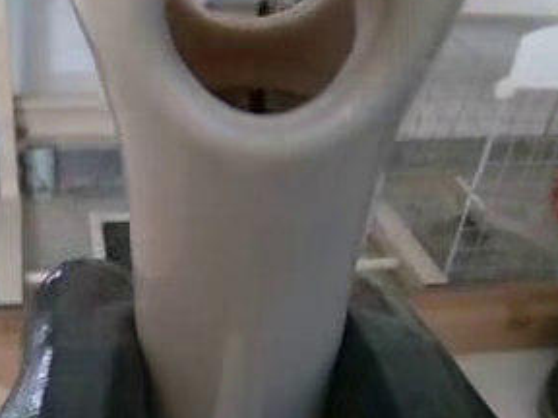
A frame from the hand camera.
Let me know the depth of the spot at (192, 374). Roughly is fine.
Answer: 3 in
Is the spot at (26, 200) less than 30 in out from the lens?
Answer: no
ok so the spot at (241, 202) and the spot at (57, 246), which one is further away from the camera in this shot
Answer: the spot at (57, 246)
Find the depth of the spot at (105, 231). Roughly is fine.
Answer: 49 in
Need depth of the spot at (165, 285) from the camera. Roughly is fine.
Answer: 3 in
